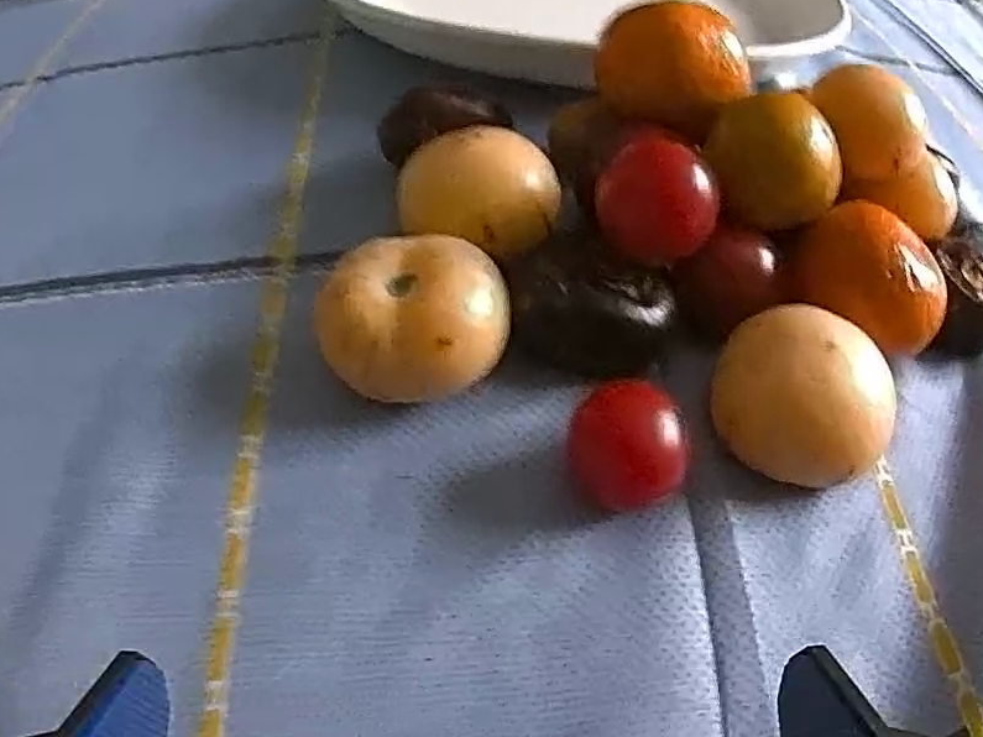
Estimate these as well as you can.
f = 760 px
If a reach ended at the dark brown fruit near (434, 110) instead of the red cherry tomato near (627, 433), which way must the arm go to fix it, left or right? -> Right
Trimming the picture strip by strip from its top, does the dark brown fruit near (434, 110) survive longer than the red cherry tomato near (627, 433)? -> No
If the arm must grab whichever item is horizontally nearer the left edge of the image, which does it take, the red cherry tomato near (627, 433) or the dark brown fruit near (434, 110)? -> The dark brown fruit
